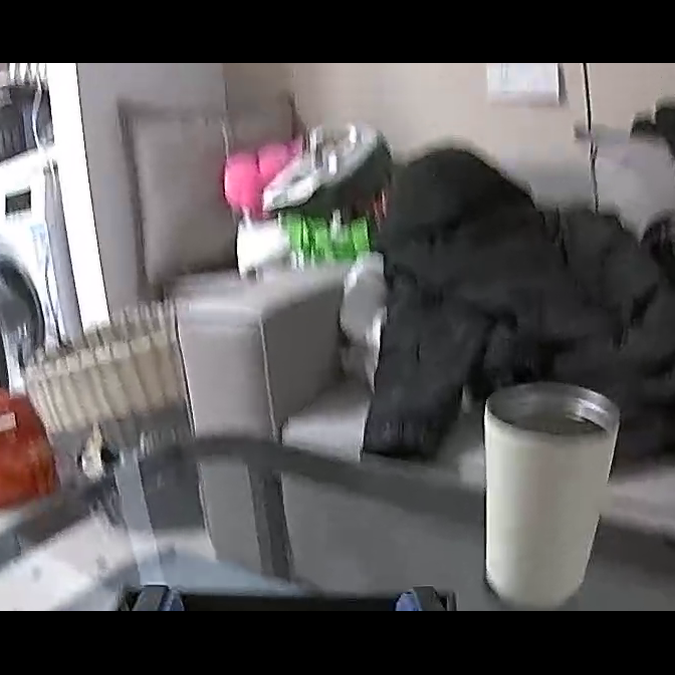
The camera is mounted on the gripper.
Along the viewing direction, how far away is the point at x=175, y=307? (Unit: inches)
~54.9 inches

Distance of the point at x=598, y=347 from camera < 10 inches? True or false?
False

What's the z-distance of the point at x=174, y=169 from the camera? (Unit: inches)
~56.8 inches

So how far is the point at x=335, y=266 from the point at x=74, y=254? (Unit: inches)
~28.7 inches

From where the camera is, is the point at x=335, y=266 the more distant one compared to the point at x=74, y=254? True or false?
False

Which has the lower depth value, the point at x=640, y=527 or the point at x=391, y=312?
The point at x=640, y=527

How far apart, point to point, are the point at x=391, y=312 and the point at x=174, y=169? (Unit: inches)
~29.1 inches

